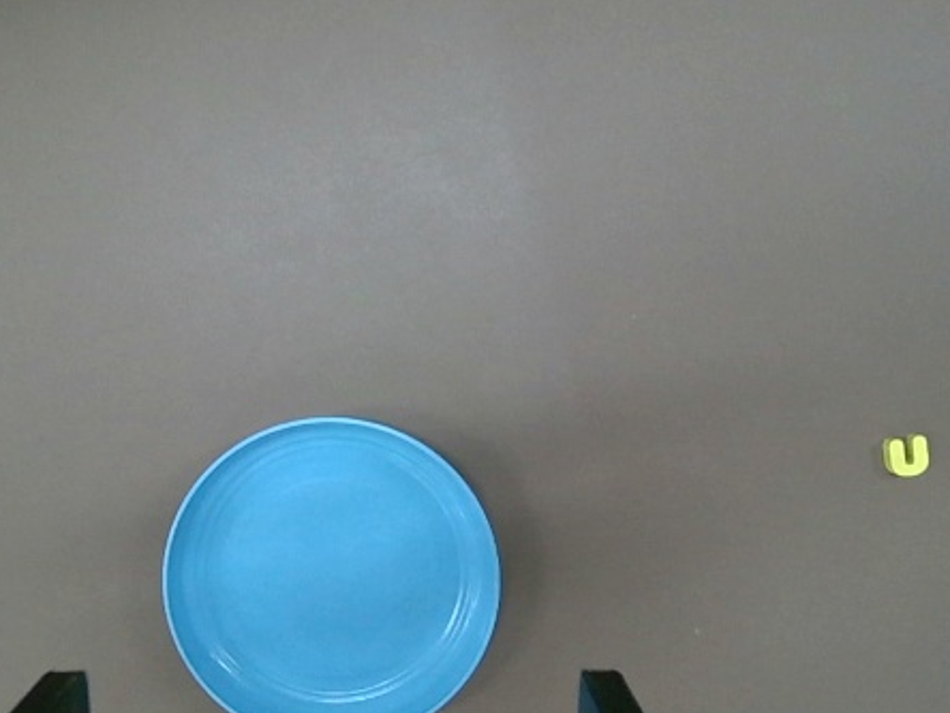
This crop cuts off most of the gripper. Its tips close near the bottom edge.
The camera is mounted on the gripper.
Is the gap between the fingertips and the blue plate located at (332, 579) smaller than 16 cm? No
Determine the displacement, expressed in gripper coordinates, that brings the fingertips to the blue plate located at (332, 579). Left by 2.5 cm, down by 9.3 cm and forward by 33.4 cm
